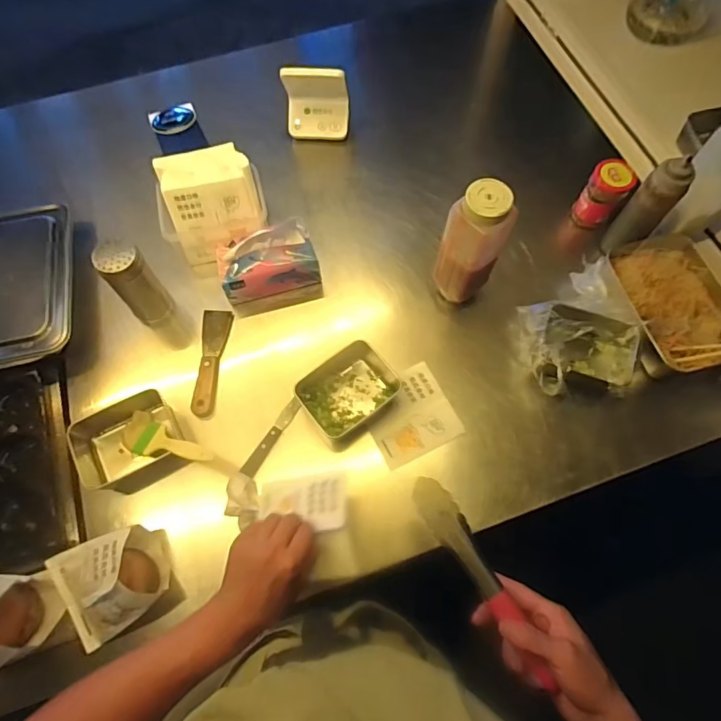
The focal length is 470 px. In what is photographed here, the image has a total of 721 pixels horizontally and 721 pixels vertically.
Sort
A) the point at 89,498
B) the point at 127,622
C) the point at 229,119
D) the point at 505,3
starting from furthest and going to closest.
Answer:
the point at 505,3 → the point at 229,119 → the point at 89,498 → the point at 127,622

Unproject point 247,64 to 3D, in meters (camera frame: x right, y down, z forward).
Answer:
(-0.211, -0.551, 0.874)

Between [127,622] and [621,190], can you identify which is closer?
[127,622]

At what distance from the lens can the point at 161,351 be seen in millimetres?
812

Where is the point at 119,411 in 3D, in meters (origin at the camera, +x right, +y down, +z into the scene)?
(-0.351, 0.074, 0.681)

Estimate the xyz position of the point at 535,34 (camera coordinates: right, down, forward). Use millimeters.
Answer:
(393, -733, 1061)

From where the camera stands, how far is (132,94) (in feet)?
2.631

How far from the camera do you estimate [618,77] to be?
1057 millimetres

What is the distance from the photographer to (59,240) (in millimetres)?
777

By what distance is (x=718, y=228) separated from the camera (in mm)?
810

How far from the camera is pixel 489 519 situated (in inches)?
26.41

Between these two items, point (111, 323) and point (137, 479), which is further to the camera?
point (111, 323)

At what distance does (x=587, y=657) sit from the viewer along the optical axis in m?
0.448

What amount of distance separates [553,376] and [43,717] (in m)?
0.685

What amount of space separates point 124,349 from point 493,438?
61.8cm

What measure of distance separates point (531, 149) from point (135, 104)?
0.947 m

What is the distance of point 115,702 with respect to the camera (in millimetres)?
408

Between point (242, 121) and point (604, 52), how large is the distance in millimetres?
823

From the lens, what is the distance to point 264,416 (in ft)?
2.492

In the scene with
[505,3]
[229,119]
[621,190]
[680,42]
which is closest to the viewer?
[621,190]

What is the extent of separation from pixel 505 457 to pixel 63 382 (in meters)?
0.686

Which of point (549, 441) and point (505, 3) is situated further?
point (505, 3)

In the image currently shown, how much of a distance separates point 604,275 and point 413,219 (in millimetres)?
331
